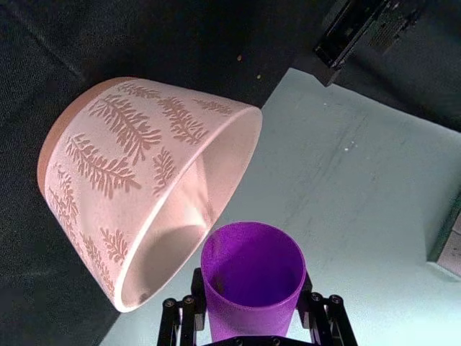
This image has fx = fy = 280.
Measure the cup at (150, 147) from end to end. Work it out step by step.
Physical size ≈ 10.0 cm
Edges: (79, 254), (190, 90)
Apparent size = √((190 - 79)² + (254 - 90)²) = 198 px
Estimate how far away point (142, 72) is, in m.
0.18
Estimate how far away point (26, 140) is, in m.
0.14
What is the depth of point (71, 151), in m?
0.13
